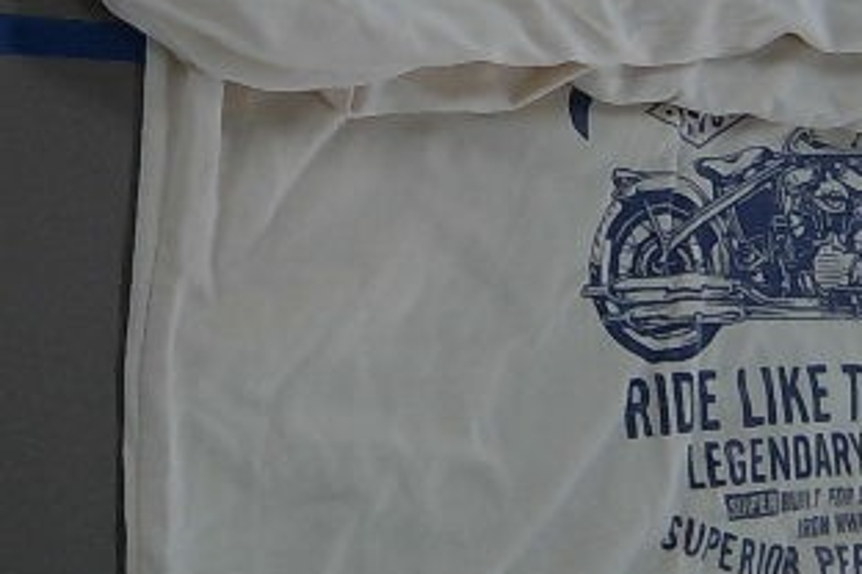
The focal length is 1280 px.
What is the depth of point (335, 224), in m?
0.336
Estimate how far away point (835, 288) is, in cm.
40.0
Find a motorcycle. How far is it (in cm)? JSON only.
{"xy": [780, 233], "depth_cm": 39.6}
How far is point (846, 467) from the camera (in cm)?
38.5
